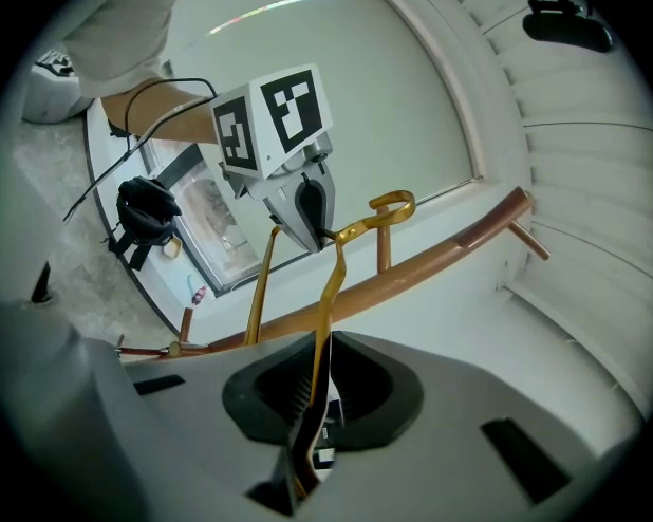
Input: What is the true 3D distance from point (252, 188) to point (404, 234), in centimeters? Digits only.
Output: 76.4
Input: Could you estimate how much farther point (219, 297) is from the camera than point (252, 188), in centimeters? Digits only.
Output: 92.1
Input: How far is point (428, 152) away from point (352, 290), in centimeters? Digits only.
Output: 107.2
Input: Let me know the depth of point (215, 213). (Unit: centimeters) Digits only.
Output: 109.4
